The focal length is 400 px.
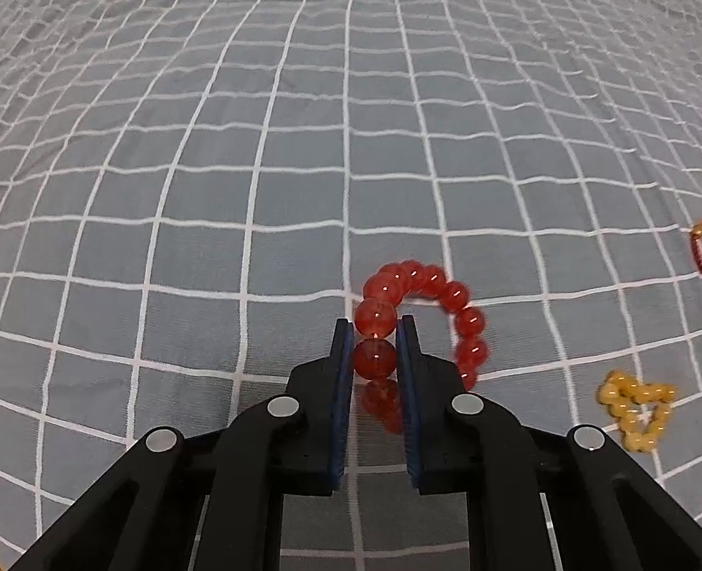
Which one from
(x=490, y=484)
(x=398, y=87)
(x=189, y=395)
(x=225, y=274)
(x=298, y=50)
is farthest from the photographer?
(x=298, y=50)

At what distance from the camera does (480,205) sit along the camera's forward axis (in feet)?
0.657

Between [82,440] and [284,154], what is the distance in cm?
18.3

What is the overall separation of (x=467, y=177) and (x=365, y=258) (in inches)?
3.17

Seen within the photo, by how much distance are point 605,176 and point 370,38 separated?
0.216 m

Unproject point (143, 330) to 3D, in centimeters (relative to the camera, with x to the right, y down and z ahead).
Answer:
(-9.4, 2.3, 16.1)

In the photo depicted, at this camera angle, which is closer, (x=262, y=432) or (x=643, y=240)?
(x=262, y=432)

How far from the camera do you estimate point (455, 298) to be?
169mm

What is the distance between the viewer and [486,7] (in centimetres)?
33.2

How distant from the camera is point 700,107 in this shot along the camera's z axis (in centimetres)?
28.7

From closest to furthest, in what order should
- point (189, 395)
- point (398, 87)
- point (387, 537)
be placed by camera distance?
point (387, 537) → point (189, 395) → point (398, 87)

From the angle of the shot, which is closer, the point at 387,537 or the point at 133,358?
the point at 387,537

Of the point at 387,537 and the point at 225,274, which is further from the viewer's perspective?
the point at 225,274

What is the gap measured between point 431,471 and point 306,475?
0.023 m

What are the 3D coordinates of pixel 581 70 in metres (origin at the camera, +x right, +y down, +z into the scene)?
(0.221, -0.200, 0.289)

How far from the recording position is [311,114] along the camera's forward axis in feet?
0.752

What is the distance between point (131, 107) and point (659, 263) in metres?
0.366

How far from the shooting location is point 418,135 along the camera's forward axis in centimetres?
22.5

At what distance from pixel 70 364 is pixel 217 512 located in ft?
0.480

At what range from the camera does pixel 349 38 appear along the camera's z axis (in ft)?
0.925

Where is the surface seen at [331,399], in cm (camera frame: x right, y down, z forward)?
(-0.4, 2.6, 8.6)

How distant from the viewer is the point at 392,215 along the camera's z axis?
0.638 ft

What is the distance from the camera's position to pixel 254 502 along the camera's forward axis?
5.7 cm
